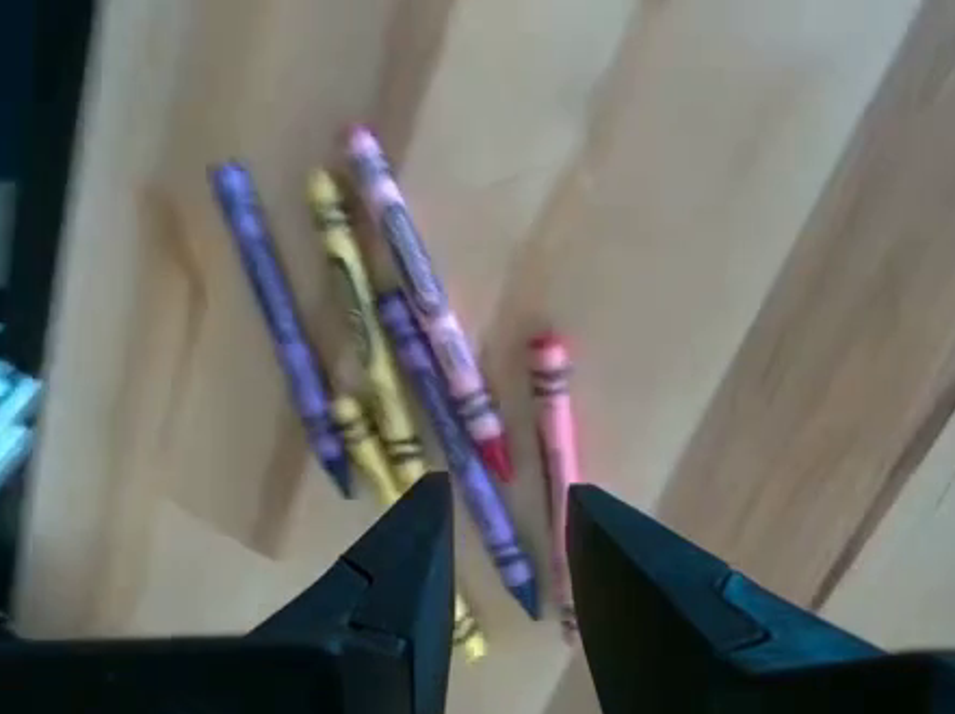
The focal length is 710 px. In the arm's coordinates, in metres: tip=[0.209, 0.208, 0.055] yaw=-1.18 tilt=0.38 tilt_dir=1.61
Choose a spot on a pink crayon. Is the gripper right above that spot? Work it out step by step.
Pink crayon: pixel (551, 364)
Spot straight below the gripper: (603, 409)
Gap right in the picture ≈ -0.012 m
Gap up in the picture ≈ 0.010 m
Picture right, in the arm's axes = (cos(yaw), sin(yaw)) = (cos(-1.18), sin(-1.18)) = (0.381, -0.925)
Picture up, in the arm's axes = (-sin(yaw), cos(yaw)) = (0.925, 0.381)
Move = gap right × picture right + gap up × picture up = -0.012 × (0.381, -0.925) + 0.010 × (0.925, 0.381) = (0.005, 0.015) m
Goal = tip + move = (0.209, 0.208) + (0.005, 0.015) = (0.214, 0.223) m
Distance to move = √(0.005² + 0.015²) = 0.016 m
Lined up (within 0.02 m)? 0.016 < 0.02, so yes
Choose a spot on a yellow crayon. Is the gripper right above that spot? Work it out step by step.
Yellow crayon: pixel (364, 448)
Spot straight below the gripper: (603, 409)
Gap right in the picture ≈ -0.059 m
Gap up in the picture ≈ -0.014 m
Picture right, in the arm's axes = (cos(yaw), sin(yaw)) = (cos(-1.18), sin(-1.18)) = (0.381, -0.925)
Picture up, in the arm's axes = (-sin(yaw), cos(yaw)) = (0.925, 0.381)
Move = gap right × picture right + gap up × picture up = -0.059 × (0.381, -0.925) + (-0.014) × (0.925, 0.381) = (-0.035, 0.049) m
Goal = tip + move = (0.209, 0.208) + (-0.035, 0.049) = (0.174, 0.257) m
Distance to move = √((-0.035)² + 0.049²) = 0.060 m
Lined up (within 0.02 m)? 0.060 ≥ 0.02, so no
